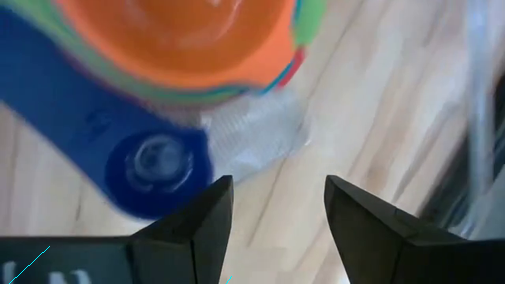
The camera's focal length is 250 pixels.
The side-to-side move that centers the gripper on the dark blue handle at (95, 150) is 3.8 inches left.
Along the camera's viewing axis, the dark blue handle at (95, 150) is 5.3 inches out.
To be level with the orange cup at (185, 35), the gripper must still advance 1.8 inches.
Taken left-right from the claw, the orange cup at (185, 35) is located 1.8 inches left.
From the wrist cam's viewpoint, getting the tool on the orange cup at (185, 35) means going up.
